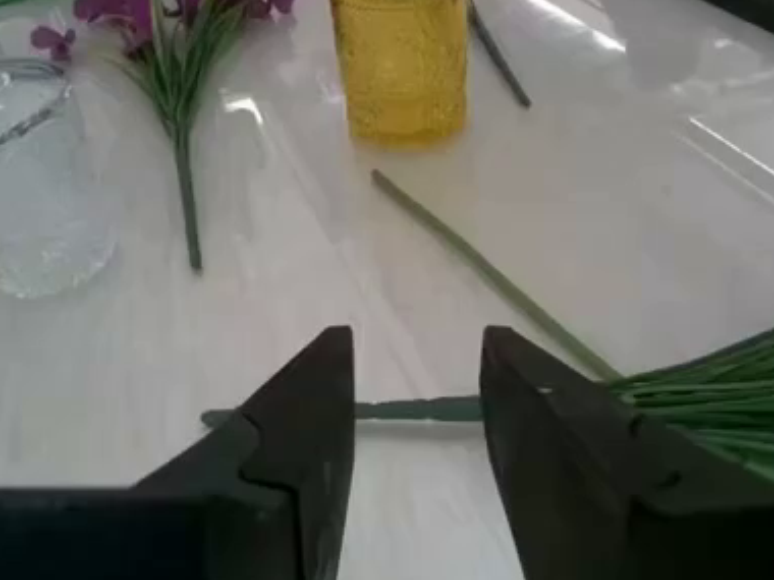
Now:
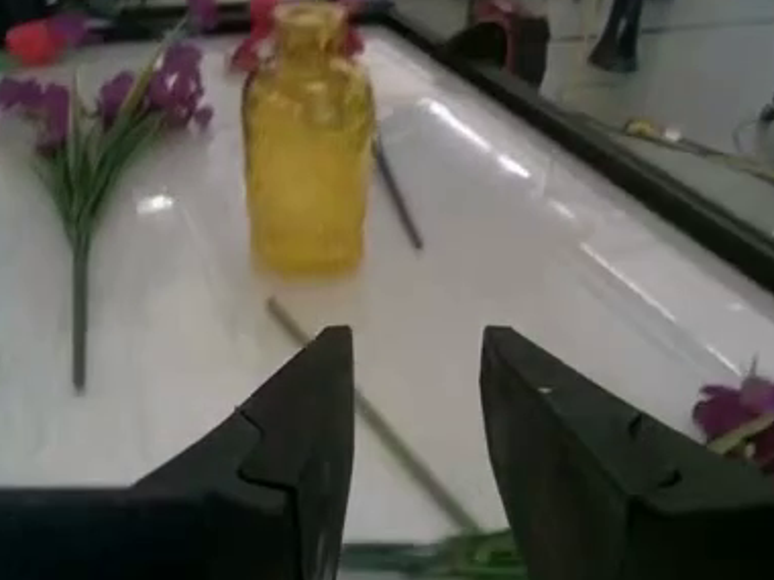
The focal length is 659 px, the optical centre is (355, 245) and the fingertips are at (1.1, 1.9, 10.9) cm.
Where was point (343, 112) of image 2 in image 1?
out of view
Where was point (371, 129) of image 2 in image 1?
out of view
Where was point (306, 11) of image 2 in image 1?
out of view
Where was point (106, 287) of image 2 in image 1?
[209, 179]
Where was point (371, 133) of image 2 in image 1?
out of view
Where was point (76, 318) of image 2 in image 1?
[185, 208]
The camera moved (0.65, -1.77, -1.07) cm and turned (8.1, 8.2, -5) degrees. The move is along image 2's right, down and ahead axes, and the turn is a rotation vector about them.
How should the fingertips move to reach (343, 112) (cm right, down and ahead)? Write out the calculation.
Same point in image 1: out of view, so can't triangulate
Depth ≈ 30.0 cm
Right of the camera = (x − centre x) × depth / focal length = (343 − 355) × 30.0 / 659 = -0.5 cm
Down from the camera = (y − centre y) × depth / focal length = (112 − 245) × 30.0 / 659 = -6.1 cm
From the fingertips = (right, down, depth) − fingertips = (-0.5, -6.1, 30.0) − (1.1, 1.9, 10.9) = (-1.6, -8.0, 19.1) cm
Between the fingers? no
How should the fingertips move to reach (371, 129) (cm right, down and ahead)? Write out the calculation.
Same point in image 1: out of view, so can't triangulate
Depth ≈ 31.8 cm
Right of the camera = (x − centre x) × depth / focal length = (371 − 355) × 31.8 / 659 = 0.8 cm
Down from the camera = (y − centre y) × depth / focal length = (129 − 245) × 31.8 / 659 = -5.6 cm
From the fingertips = (right, down, depth) − fingertips = (0.8, -5.6, 31.8) − (1.1, 1.9, 10.9) = (-0.3, -7.5, 20.9) cm
Between the fingers? no
